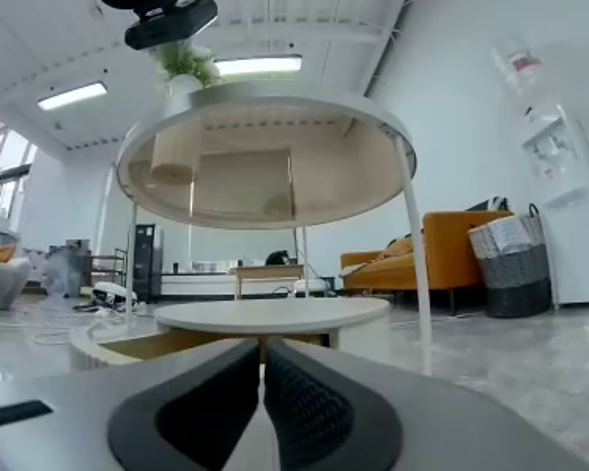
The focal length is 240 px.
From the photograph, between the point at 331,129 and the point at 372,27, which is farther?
the point at 372,27

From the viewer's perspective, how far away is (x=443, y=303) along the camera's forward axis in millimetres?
1438

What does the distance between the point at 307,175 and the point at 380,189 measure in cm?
16.8

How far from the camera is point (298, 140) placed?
0.335m

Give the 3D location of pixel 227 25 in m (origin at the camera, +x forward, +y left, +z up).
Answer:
(1.916, 0.653, 2.198)

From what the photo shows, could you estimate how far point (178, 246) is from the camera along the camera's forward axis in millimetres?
3480

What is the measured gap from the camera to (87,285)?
2887 millimetres

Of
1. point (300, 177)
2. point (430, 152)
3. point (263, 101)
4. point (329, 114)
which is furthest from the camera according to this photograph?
point (430, 152)

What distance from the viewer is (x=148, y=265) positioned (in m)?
2.661

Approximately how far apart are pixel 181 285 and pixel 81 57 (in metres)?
3.335

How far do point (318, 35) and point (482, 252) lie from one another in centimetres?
246.3

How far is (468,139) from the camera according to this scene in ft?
4.874

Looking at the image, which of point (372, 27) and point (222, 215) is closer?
point (222, 215)

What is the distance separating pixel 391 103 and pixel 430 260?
2.133 m

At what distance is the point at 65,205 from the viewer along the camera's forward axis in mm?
3197

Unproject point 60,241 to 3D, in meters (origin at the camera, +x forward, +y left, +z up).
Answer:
(3.085, 4.118, -0.165)

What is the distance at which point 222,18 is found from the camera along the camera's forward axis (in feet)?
5.944

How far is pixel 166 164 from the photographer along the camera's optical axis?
36.6 cm

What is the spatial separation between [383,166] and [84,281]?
4271mm

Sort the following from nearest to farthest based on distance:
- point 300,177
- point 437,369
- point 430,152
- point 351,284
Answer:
point 300,177, point 437,369, point 430,152, point 351,284

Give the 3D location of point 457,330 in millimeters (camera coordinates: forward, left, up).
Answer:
(826, -645, -373)

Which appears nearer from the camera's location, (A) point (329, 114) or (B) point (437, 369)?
(A) point (329, 114)

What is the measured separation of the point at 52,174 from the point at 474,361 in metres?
5.954
